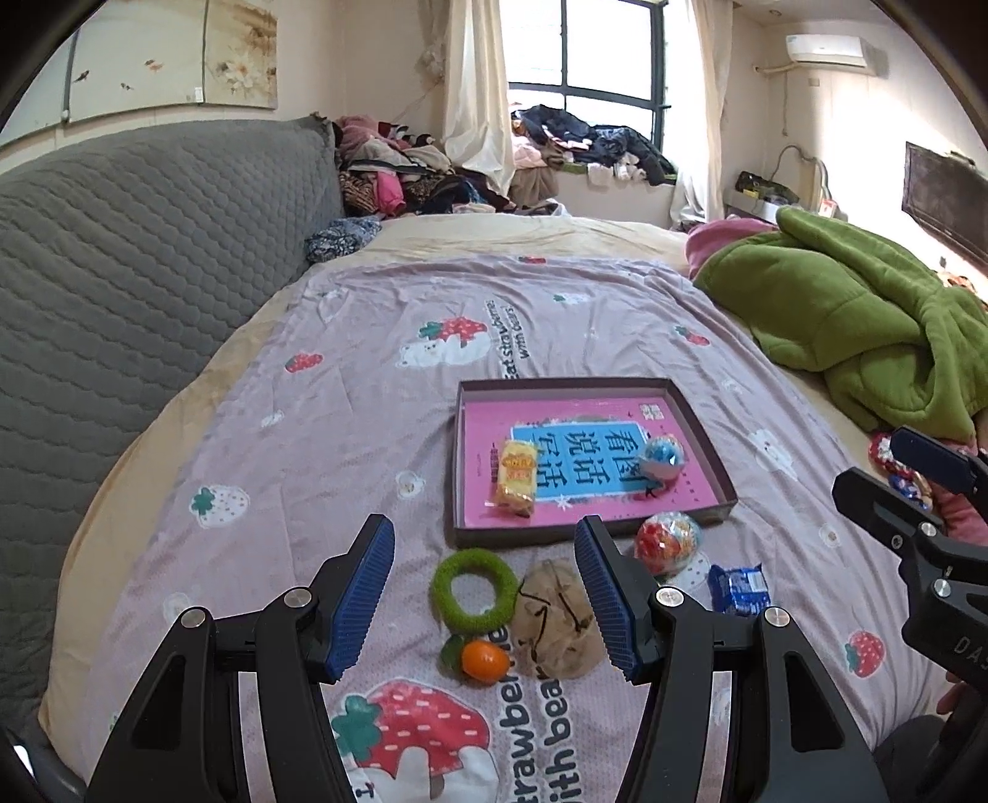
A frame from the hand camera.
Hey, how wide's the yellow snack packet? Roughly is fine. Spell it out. thirty-nine millimetres
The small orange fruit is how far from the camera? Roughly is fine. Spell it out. two hundred forty-five millimetres
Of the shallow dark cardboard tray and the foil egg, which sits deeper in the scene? the shallow dark cardboard tray
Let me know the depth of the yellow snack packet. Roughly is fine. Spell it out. three hundred seventy-eight millimetres
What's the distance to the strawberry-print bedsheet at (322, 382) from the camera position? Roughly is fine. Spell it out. five hundred thirty-nine millimetres
